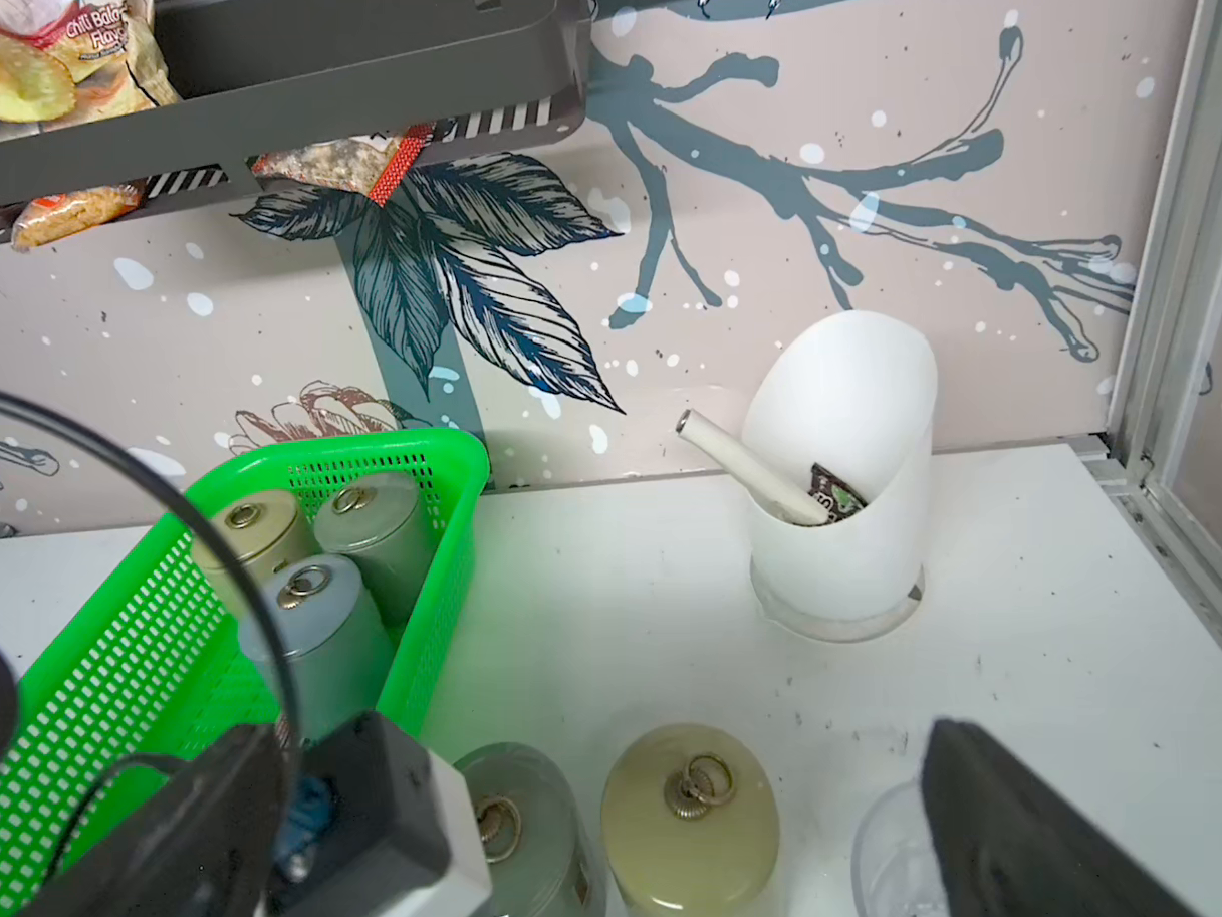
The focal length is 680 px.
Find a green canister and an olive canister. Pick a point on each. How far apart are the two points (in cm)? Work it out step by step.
Green canister: at (262, 524), depth: about 51.1 cm
Olive canister: at (690, 818), depth: about 29.1 cm
Gap across the image: about 30.2 cm
Depth gap = 51.1 - 29.1 = 22.0 cm
Distance = sqrt(gap across the image^2 + depth gap^2) = sqrt(30.2^2 + 22.0^2) = 37.4 cm
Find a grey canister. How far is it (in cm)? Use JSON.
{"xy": [369, 524], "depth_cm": 49.5}
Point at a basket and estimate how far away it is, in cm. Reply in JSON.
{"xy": [142, 680], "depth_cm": 48.3}
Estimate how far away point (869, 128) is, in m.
0.517
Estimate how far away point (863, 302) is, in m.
0.585
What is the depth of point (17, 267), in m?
0.631
